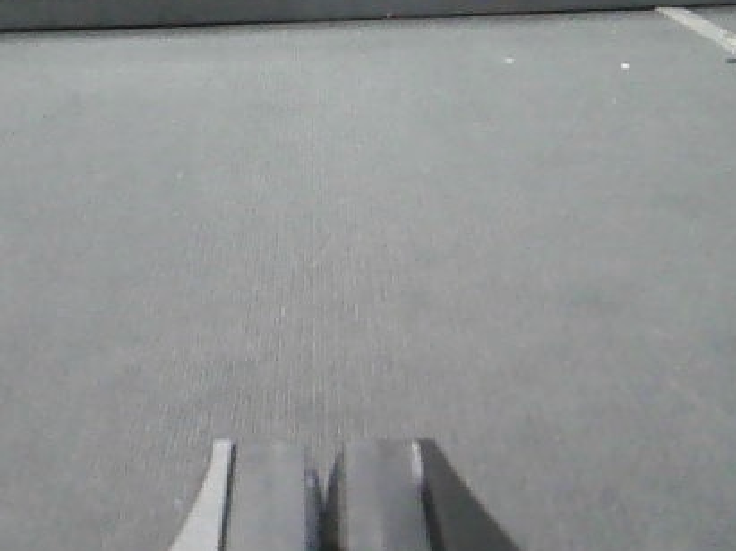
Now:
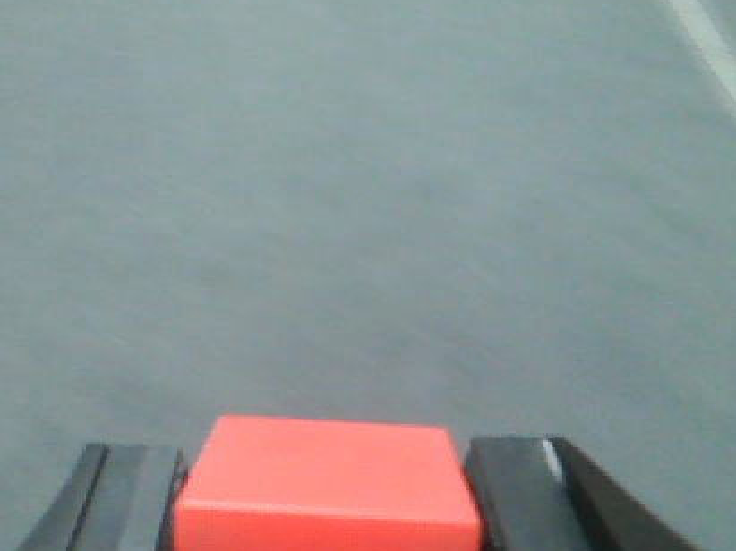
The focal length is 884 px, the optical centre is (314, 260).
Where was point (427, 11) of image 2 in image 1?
[537, 124]
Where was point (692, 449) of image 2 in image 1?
out of view
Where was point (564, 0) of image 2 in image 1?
[696, 110]
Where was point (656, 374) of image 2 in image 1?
out of view
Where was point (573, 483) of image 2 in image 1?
on the gripper
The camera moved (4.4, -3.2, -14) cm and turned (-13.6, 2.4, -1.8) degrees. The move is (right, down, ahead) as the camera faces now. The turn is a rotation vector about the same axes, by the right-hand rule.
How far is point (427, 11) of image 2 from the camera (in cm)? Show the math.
Same point in image 1: (537, 124)
Lens distortion: small
With the camera's turn undone = (537, 124) rotated by (13.6, -2.4, 1.8) degrees = (519, -94)
Parallax in y = -94 - 11 = -105 px
Pixels from centre = -94 - 260 = -354 px
Depth = (focal length × move down - pixels from centre × move ahead) / parallax = (884 × (-3.2) - (-354) × (-14)) / (-105) = (-2828.8 - 4956) / (-105) = -7784.8 / (-105) = 74.1 cm
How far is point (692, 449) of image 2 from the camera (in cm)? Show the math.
Same point in image 1: out of view, so can't triangulate
Estimated depth ≈ 40.3 cm
